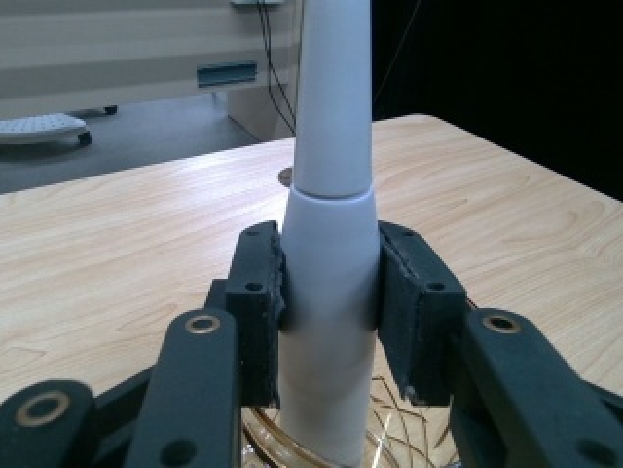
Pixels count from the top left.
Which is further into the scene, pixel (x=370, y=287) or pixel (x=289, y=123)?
Pixel (x=289, y=123)
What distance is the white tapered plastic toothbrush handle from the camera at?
9.2 centimeters
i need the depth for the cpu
No cpu visible
